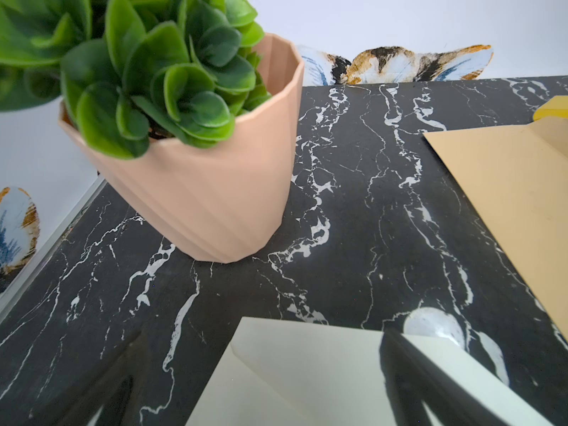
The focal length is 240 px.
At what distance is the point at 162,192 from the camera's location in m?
0.108

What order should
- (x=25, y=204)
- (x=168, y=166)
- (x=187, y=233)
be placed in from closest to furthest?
(x=168, y=166), (x=187, y=233), (x=25, y=204)

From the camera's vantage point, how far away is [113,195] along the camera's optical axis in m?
0.246

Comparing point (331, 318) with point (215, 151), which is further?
point (331, 318)

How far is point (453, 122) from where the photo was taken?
290 mm

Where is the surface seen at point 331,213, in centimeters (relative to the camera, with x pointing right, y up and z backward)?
(4.2, 0.0, -21.9)

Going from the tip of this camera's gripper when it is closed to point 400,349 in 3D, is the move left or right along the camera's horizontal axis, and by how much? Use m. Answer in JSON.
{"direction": "right", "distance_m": 0.047}

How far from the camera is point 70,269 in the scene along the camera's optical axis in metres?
0.195

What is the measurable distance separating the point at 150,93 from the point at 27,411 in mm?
202

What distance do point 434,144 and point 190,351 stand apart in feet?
0.958

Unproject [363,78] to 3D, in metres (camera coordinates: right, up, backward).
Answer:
(0.124, 0.201, -0.386)

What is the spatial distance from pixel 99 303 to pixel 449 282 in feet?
0.854

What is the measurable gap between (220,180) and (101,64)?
0.058 metres

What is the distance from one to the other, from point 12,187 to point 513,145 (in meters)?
0.521

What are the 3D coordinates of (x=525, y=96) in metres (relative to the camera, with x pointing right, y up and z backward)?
(0.294, 0.133, -0.313)

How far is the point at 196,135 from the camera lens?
81 millimetres

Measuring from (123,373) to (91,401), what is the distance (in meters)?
0.015

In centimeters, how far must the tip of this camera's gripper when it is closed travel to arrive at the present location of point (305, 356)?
6.6

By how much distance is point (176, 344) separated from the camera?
0.158 m

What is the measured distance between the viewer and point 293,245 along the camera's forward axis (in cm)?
20.1

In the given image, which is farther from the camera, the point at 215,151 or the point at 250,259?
the point at 250,259

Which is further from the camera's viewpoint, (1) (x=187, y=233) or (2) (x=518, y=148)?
(2) (x=518, y=148)

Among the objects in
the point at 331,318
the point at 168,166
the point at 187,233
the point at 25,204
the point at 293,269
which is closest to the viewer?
the point at 168,166

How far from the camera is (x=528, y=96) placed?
12.30 inches

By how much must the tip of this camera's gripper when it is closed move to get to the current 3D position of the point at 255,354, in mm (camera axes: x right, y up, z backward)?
(-11, -35, -54)

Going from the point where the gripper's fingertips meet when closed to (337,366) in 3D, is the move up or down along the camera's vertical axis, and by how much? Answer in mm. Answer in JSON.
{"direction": "down", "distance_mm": 37}

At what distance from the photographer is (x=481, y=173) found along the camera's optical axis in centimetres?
23.7
